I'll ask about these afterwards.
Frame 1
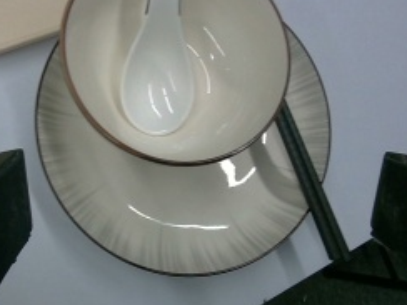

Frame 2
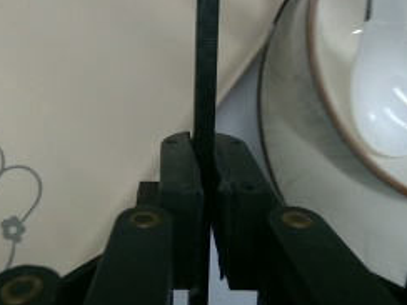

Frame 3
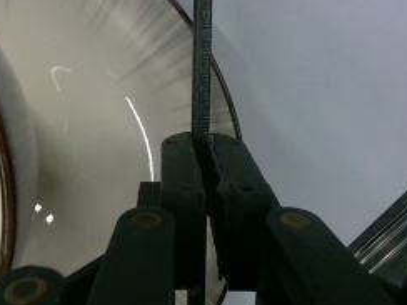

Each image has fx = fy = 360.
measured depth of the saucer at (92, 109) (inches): 5.1
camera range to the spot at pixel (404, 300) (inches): 2.5
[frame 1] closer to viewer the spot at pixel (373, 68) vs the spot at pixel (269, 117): spot at pixel (269, 117)
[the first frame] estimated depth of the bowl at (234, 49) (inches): 8.3
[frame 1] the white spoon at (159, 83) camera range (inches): 8.3
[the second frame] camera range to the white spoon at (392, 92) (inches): 6.6
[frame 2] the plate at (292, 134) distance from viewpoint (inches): 6.0
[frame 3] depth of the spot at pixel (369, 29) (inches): 6.0
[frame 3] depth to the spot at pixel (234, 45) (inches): 5.6
